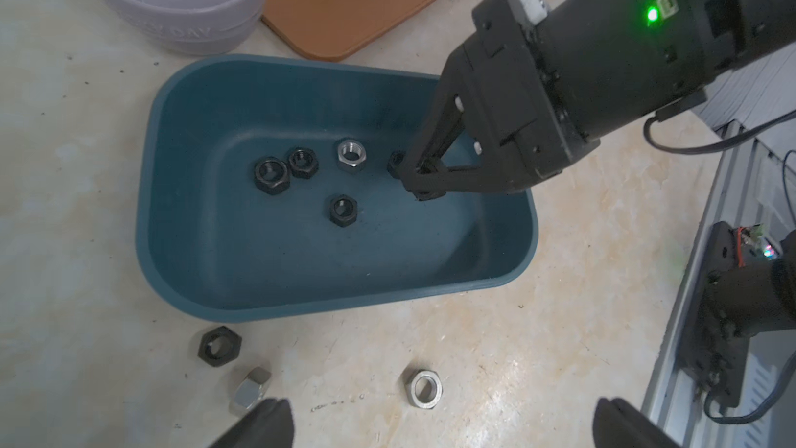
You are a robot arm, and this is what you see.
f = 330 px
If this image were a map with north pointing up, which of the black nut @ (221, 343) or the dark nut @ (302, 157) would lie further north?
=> The dark nut
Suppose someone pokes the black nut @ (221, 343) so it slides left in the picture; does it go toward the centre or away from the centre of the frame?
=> Away from the centre
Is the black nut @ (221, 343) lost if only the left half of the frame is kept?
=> No
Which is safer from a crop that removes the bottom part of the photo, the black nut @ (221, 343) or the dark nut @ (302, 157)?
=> The dark nut
